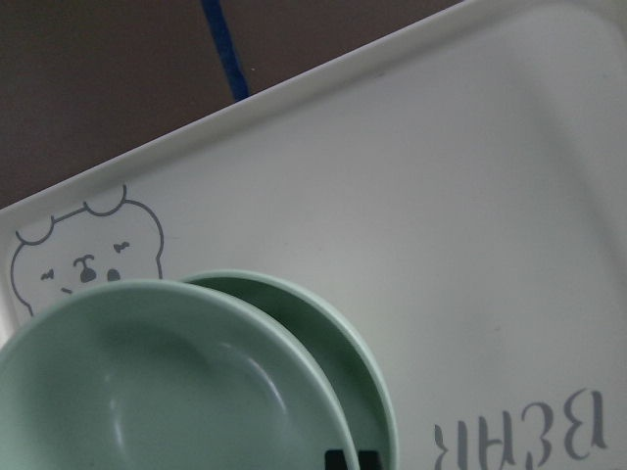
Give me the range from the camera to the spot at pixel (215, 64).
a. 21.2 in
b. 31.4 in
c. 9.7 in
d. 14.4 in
c
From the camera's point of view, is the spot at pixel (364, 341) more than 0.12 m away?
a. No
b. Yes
b
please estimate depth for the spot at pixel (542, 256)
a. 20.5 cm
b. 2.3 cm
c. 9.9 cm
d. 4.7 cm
a
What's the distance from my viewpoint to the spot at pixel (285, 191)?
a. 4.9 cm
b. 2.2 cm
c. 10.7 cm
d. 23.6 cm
d
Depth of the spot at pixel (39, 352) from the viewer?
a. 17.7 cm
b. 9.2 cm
a
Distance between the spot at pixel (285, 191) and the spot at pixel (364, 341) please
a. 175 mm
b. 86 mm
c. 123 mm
b
